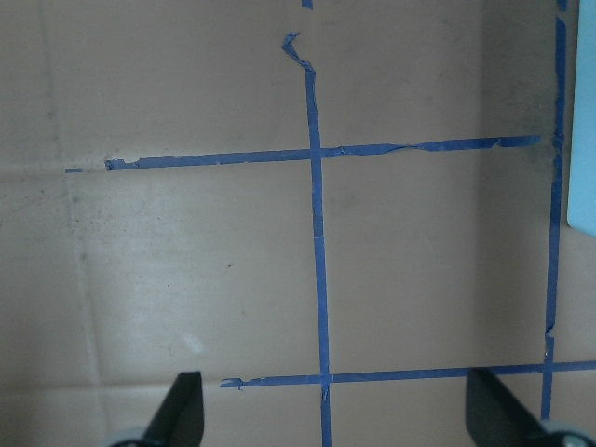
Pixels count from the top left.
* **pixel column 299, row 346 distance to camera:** 18.2 inches
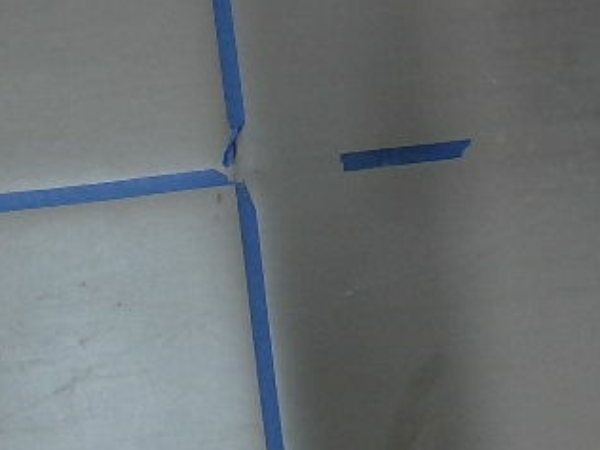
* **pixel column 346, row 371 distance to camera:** 20.2 inches
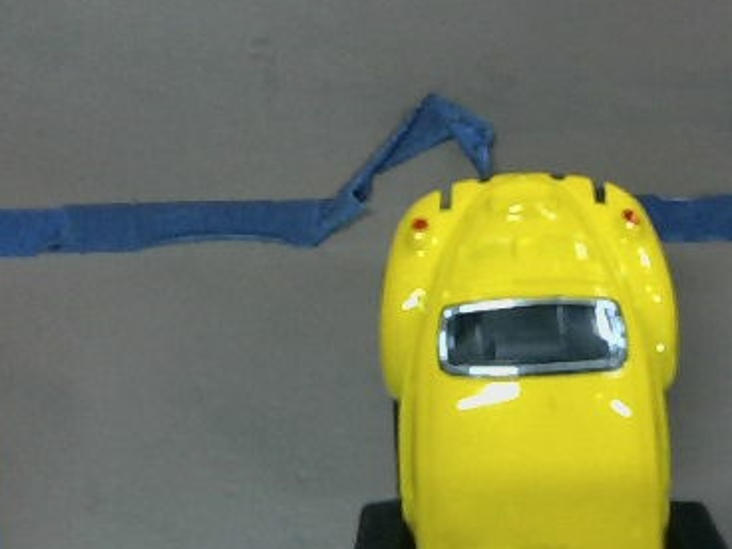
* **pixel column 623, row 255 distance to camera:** 5.4 inches
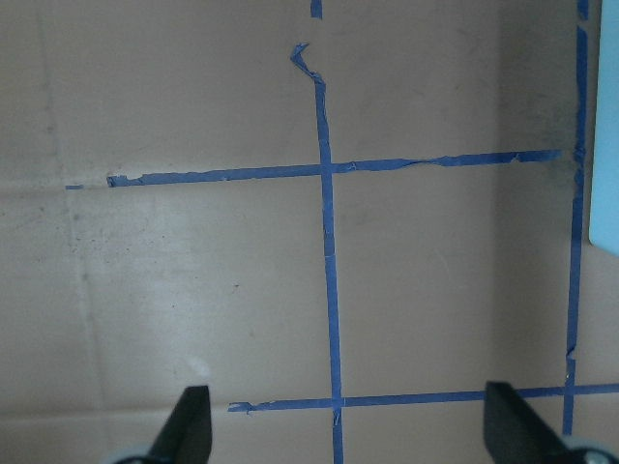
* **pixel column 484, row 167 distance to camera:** 16.6 inches
